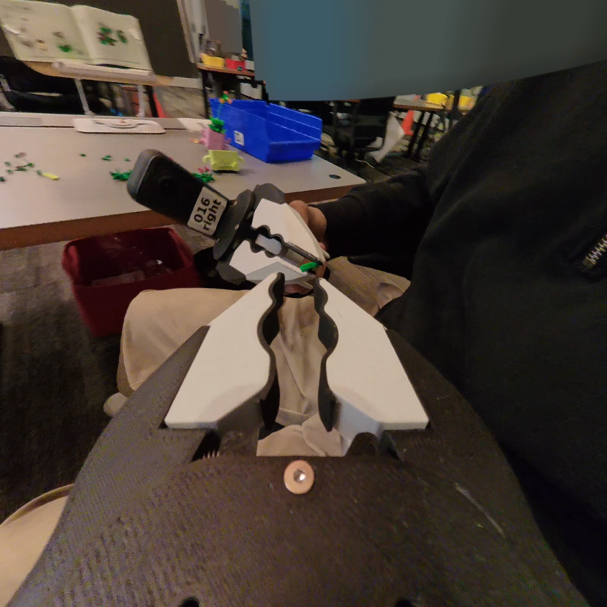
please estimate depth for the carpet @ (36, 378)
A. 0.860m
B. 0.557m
A
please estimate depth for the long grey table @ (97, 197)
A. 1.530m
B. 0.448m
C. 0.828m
B
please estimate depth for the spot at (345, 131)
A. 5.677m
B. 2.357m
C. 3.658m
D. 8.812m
B
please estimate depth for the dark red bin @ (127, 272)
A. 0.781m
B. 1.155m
B
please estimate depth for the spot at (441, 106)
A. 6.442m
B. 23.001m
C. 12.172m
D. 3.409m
D
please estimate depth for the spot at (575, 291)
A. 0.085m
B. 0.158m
B
